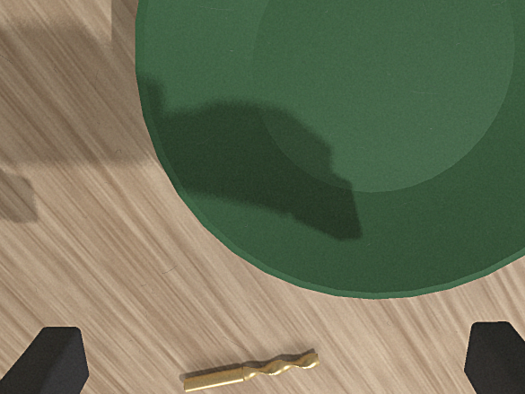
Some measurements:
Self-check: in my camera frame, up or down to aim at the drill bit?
Down

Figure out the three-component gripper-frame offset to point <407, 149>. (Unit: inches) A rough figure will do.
Right by 2 inches, then up by 2 inches, then forward by 3 inches

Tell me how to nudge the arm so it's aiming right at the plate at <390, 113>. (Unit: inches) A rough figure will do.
Right by 2 inches, then up by 2 inches

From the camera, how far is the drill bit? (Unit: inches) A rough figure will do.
8 inches

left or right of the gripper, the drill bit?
Left

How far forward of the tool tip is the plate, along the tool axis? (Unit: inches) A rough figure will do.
3 inches

